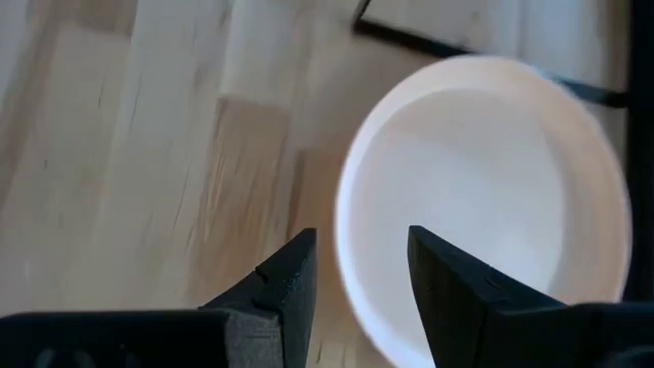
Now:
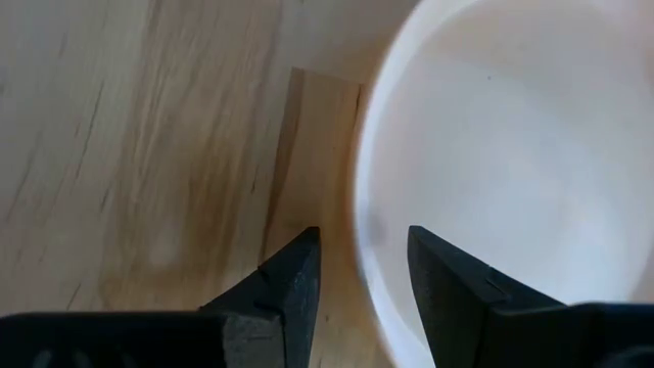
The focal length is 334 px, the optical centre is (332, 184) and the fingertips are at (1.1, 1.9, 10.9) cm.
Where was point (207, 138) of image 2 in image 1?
[248, 197]
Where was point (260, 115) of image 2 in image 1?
[278, 182]
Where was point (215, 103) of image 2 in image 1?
[252, 175]
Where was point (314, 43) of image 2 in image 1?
[310, 134]
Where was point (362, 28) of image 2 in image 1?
[340, 121]
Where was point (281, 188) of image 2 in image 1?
[292, 227]
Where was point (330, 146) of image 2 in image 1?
[323, 199]
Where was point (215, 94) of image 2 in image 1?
[252, 170]
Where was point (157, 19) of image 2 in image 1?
[220, 123]
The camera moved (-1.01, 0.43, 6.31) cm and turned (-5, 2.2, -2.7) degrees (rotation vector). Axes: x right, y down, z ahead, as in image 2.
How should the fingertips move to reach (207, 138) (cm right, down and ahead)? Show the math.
In image 1: (248, 197)
Lens distortion: small
Without the rotation = (248, 197) rotated by (5, -2.2, 2.7) degrees = (234, 163)
Shift in x = 234 - 207 = 27 px
Pixels from centre = 234 - 332 = -98 px
Depth = (focal length * move right - pixels from centre * move ahead) / shift = (334 * (-1.01) - (-98) * 6.31) / 27 = (-337.34 - (-618.38)) / 27 = 281.04 / 27 = 10.4 cm
Right of the camera = (x - centre x) * depth / focal length = (207 - 332) * 10.4 / 334 = -3.9 cm
Down from the camera = (y - centre y) * depth / focal length = (138 - 184) * 10.4 / 334 = -1.4 cm
From the fingertips = (right, down, depth) - fingertips = (-3.9, -1.4, 10.4) - (1.1, 1.9, 10.9) = (-5.0, -3.3, -0.5) cm
Would the fingertips close on that exact spot? no
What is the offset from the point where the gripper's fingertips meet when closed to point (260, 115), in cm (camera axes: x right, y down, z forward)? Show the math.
In image 1: (278, 182)
Lens distortion: small
Without the rotation = (278, 182) rotated by (5, -2.2, 2.7) degrees = (265, 150)
Shift in y = 150 - 115 = 35 px
Pixels from centre = 150 - 184 = -34 px
Depth = (focal length * move down - pixels from centre * move ahead) / shift = (334 * 0.43 - (-34) * 6.31) / 35 = (143.62 - (-214.54)) / 35 = 358.16 / 35 = 10.2 cm
Right of the camera = (x - centre x) * depth / focal length = (260 - 332) * 10.2 / 334 = -2.2 cm
Down from the camera = (y - centre y) * depth / focal length = (115 - 184) * 10.2 / 334 = -2.1 cm
From the fingertips = (right, down, depth) - fingertips = (-2.2, -2.1, 10.2) - (1.1, 1.9, 10.9) = (-3.3, -4.0, -0.7) cm
Would the fingertips close on that exact spot? no
